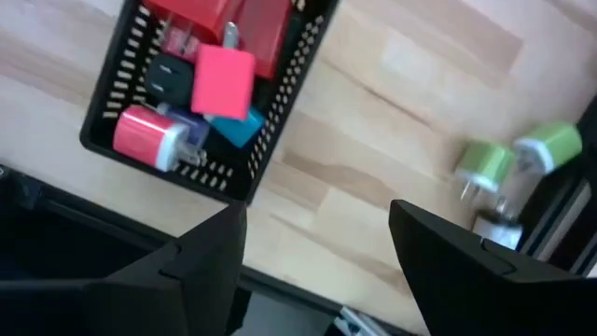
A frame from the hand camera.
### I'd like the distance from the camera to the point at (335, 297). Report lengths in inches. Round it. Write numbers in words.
eleven inches

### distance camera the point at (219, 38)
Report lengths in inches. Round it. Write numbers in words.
seven inches

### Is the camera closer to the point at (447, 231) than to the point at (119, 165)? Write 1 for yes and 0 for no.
1

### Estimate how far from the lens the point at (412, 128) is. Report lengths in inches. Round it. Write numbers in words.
ten inches

